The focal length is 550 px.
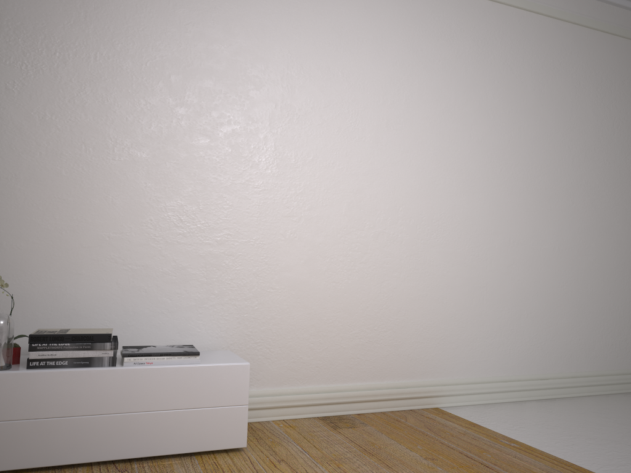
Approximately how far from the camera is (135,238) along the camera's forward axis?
9.69ft

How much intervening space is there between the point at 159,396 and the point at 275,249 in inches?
43.8

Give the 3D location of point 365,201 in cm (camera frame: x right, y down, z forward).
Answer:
(18, -23, 352)

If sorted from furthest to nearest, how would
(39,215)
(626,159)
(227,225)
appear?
(626,159)
(227,225)
(39,215)

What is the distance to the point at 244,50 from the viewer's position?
3.25m

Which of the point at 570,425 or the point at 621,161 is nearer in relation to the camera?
the point at 570,425

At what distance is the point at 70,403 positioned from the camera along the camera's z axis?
2322 mm

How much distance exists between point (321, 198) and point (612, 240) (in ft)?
8.25

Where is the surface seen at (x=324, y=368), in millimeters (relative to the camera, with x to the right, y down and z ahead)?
(-79, 806, 3342)

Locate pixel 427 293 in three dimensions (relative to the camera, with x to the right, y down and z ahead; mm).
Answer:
(608, 378, 3663)

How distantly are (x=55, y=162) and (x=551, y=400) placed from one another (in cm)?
364

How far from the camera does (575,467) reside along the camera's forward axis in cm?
254

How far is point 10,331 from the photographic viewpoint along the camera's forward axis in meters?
2.29

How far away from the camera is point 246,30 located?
3.26m

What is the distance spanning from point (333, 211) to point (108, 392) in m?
1.65

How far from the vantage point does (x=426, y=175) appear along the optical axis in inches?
146

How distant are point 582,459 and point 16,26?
3576 mm

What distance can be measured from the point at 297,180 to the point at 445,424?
1.70 meters

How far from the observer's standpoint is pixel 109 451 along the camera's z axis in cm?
237

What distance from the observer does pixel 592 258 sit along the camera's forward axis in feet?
14.0

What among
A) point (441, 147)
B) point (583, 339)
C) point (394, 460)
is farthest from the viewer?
point (583, 339)

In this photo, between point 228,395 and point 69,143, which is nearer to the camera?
point 228,395

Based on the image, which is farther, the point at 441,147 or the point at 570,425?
the point at 441,147
